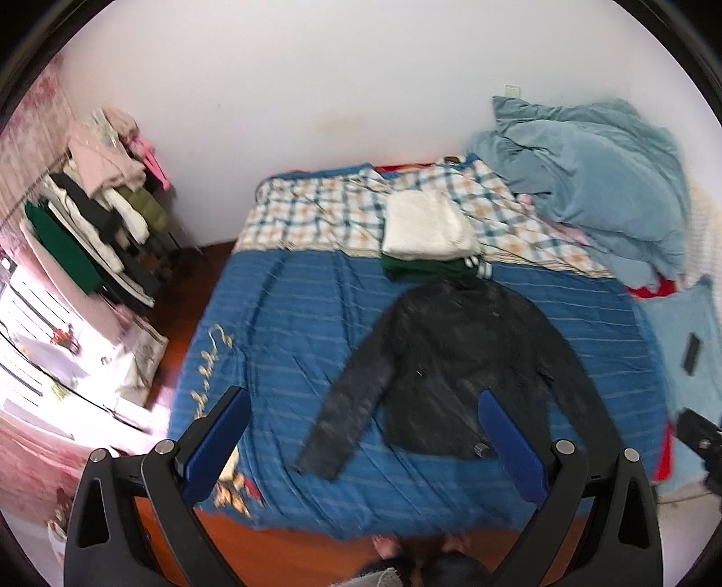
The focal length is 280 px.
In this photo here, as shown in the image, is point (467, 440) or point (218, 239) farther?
point (218, 239)

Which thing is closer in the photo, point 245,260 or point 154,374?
point 245,260

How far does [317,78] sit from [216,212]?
1143 millimetres

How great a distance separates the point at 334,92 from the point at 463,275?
1.02m

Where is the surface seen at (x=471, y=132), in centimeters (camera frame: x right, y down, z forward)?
(53.4, -85.6, 108.5)

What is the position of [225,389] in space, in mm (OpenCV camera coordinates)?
(-393, 236, 708)

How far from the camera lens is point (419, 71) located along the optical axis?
0.87m

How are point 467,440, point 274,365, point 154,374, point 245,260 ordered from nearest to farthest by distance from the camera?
point 467,440
point 274,365
point 245,260
point 154,374

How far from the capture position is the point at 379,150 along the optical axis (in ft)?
4.12

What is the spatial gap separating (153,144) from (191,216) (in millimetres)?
654

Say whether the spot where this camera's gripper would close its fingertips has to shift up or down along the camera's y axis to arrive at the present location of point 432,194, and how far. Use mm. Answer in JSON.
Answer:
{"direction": "up", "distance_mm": 409}

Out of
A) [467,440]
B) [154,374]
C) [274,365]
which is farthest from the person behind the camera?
[154,374]

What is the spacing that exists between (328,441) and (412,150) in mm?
1319

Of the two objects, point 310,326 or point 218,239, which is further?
point 218,239

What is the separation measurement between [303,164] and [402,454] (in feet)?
4.67

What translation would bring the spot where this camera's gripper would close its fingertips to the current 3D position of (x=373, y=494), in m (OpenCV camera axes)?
(0.024, 0.365, 0.369)

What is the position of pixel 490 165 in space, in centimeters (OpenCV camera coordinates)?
(52.6, -58.4, 94.5)

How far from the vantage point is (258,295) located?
2.935ft

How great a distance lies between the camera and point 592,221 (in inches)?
26.02

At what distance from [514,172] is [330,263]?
79.9 centimetres

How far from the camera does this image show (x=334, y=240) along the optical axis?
101.2 centimetres

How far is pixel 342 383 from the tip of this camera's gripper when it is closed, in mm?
561

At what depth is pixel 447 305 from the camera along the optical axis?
0.74m

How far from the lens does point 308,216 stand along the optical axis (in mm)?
1124

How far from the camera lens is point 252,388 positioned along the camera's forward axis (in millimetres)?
706

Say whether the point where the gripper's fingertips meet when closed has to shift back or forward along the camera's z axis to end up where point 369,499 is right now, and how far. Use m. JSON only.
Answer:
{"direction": "forward", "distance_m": 0.364}

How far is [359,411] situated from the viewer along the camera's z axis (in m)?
0.62
